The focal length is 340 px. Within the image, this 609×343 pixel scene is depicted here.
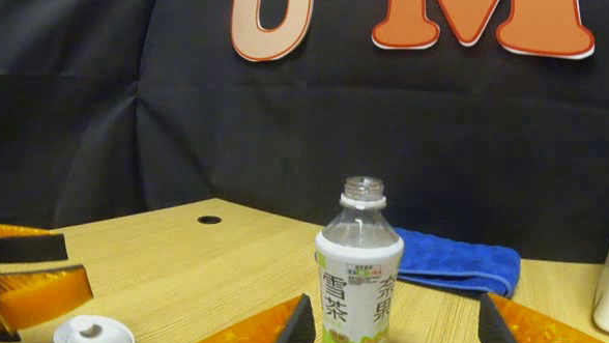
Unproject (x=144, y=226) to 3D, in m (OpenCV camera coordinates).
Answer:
(-0.345, 0.129, 0.637)

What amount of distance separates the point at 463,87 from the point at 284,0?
42.3cm

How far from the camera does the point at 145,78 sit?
0.893 meters

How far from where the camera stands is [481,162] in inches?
17.56

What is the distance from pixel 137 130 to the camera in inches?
36.61

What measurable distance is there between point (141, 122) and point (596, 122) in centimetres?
107.6

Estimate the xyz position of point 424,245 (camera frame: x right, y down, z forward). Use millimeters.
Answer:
(180, 132, 479)

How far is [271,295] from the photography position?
409mm

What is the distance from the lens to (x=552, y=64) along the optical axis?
1.130 ft

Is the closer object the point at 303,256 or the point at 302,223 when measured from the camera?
the point at 303,256

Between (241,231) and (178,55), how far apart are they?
0.562m

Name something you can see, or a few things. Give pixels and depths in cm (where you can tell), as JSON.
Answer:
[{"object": "folded blue towel", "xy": [457, 262], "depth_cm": 40.3}, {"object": "water bottle", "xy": [357, 286]}]

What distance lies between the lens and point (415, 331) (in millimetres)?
315

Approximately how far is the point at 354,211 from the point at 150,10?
3.446 feet

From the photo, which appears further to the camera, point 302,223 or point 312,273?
point 302,223

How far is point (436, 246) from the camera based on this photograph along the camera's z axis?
1.524 feet

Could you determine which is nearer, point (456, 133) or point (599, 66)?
point (599, 66)

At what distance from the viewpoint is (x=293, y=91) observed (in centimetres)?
62.2
